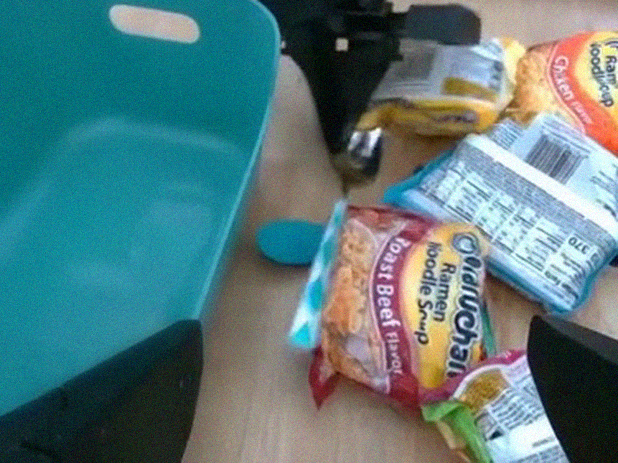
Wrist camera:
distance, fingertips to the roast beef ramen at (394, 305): 187 millimetres
